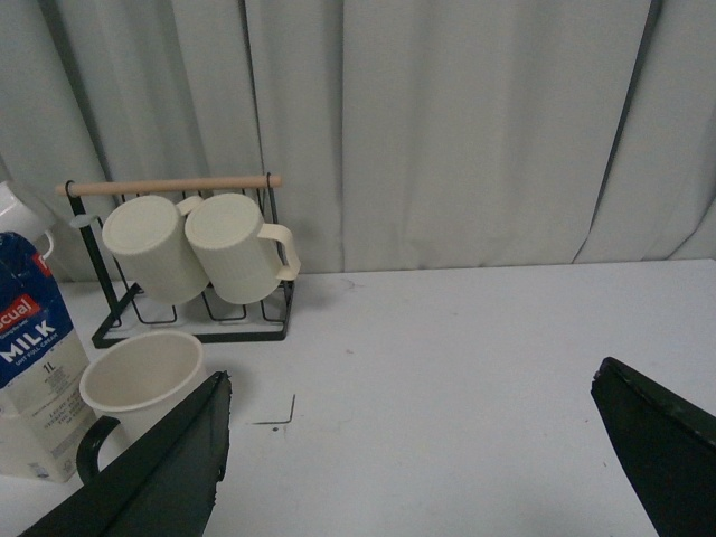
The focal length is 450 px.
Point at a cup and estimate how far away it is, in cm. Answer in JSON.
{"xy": [143, 386], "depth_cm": 40.3}
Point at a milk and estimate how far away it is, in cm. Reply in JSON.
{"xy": [34, 358], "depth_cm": 31.9}
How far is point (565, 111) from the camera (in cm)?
50.3
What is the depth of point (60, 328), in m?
0.337
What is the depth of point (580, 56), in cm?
46.8
